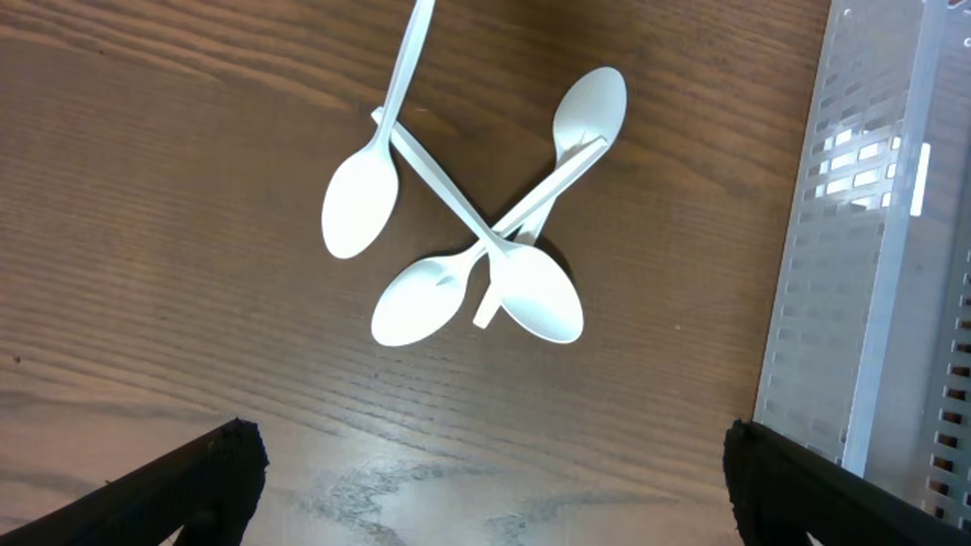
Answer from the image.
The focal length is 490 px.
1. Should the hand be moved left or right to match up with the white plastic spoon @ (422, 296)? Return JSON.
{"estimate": "left"}
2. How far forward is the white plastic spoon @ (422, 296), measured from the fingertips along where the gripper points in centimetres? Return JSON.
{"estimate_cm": 16.8}
